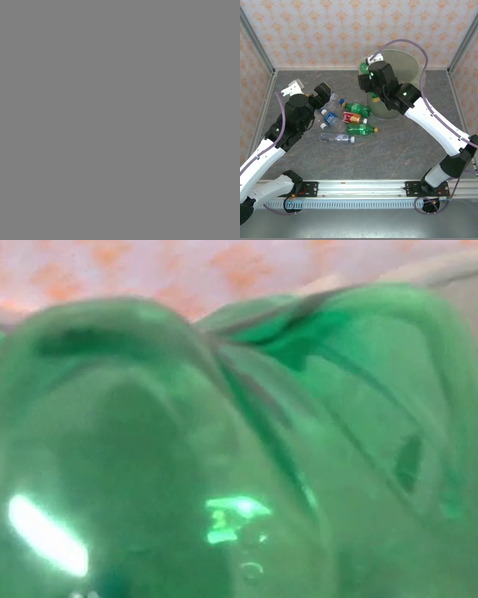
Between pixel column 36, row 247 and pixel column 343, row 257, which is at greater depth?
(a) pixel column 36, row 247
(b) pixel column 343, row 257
a
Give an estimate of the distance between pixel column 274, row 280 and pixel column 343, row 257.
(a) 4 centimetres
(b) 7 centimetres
b
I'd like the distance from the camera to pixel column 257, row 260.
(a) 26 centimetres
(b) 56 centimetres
b
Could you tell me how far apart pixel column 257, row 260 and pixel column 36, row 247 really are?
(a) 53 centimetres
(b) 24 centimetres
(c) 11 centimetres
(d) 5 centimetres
b
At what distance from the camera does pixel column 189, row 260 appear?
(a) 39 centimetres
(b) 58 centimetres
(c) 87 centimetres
b
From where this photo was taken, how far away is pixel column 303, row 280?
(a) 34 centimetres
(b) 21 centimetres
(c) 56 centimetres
c
